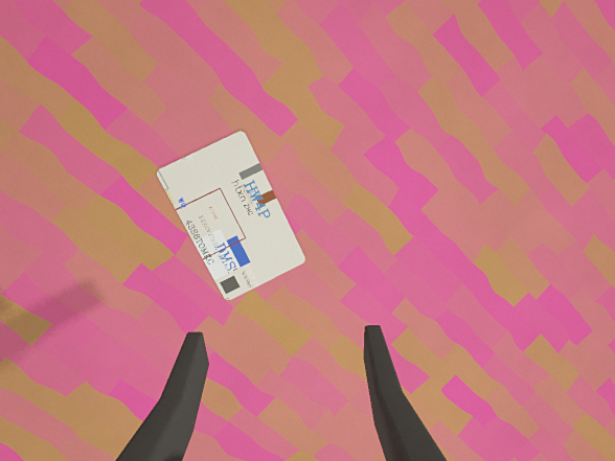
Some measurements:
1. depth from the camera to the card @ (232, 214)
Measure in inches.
Its depth is about 10.1 inches.
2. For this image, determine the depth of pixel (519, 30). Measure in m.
Maybe 0.270 metres.
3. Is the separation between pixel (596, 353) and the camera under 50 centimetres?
Yep
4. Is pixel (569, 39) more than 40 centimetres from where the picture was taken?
Nope
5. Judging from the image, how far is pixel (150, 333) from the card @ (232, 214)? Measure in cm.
That's roughly 8.6 centimetres.
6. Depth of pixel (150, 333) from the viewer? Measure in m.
Close to 0.263 metres.
